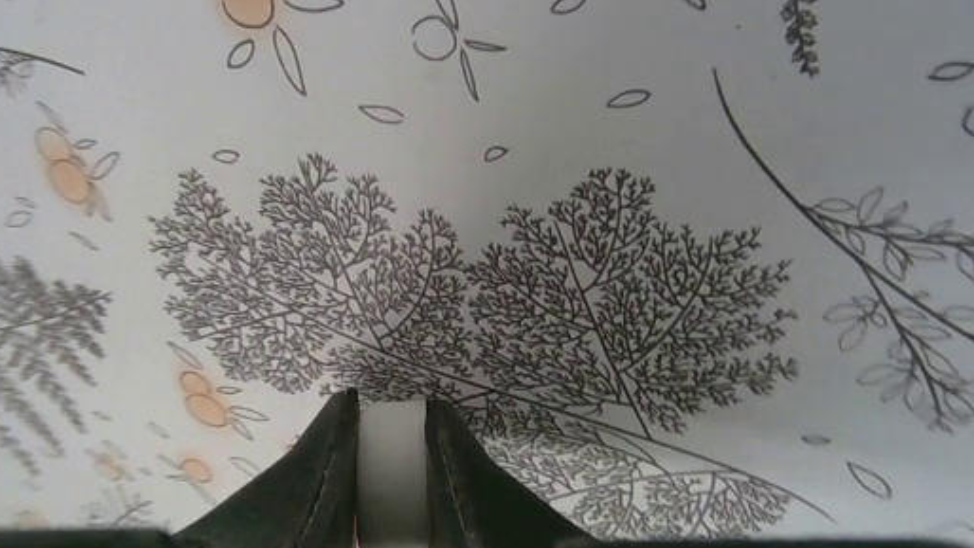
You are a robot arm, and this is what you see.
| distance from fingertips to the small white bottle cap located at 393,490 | 22 millimeters |
